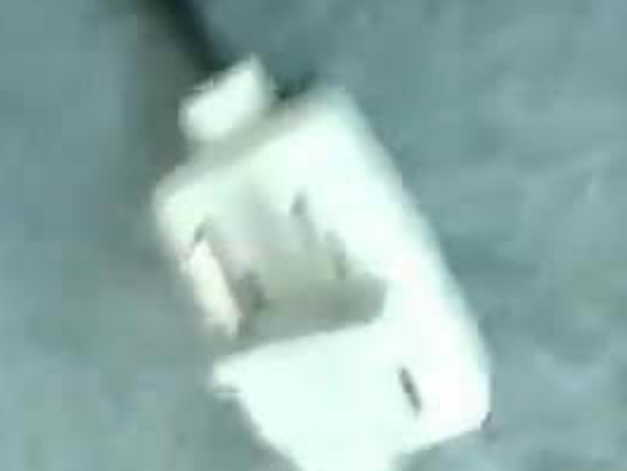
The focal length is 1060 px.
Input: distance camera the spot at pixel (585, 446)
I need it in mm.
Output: 164
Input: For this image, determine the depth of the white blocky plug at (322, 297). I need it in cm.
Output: 14.2
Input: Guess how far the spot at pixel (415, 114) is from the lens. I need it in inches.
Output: 5.8
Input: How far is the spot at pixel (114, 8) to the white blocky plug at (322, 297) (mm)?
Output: 48
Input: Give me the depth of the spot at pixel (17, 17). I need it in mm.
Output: 150
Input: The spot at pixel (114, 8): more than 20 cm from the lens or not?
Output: Nope.
